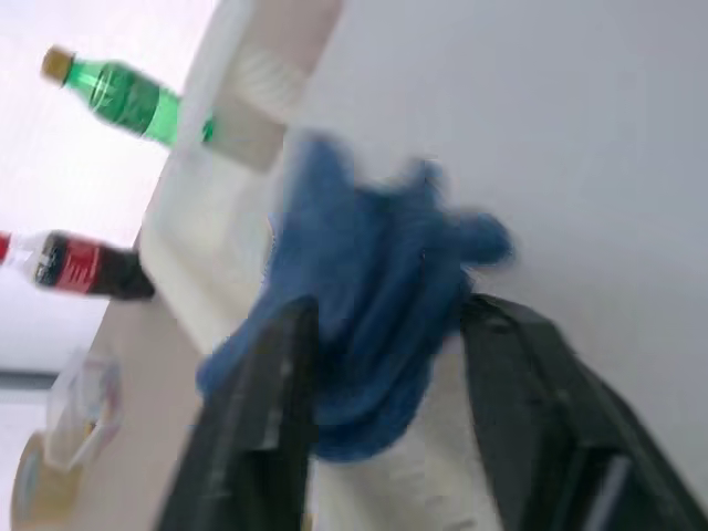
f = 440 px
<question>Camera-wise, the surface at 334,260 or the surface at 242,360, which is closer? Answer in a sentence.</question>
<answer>That would be the surface at 242,360.</answer>
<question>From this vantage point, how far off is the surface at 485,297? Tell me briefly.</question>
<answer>Roughly 8.9 centimetres.</answer>
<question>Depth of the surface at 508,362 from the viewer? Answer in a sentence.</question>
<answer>It's roughly 7.5 centimetres from the lens.</answer>
